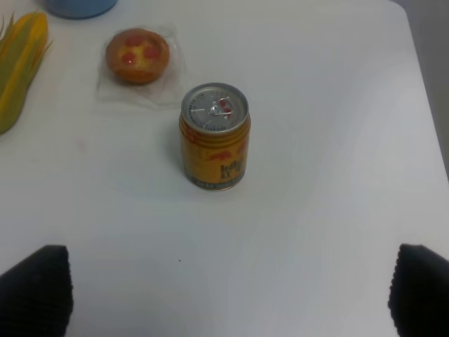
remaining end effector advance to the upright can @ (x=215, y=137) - 24 cm.
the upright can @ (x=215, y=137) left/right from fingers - 1 cm left.
